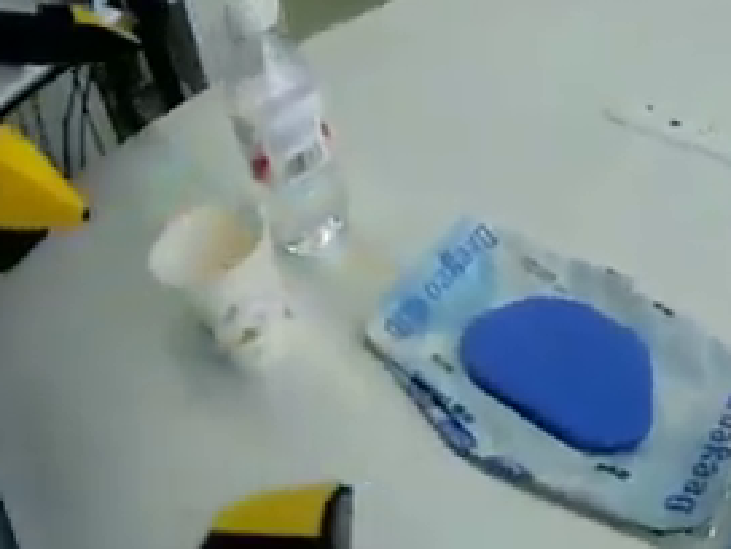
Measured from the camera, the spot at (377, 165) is 461 millimetres away.
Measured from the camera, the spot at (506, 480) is 250 millimetres away.
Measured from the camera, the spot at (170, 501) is 291 millimetres away.
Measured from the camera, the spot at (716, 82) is 454 millimetres away.
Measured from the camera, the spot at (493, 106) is 493 millimetres away.
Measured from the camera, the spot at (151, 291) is 420 millimetres away.
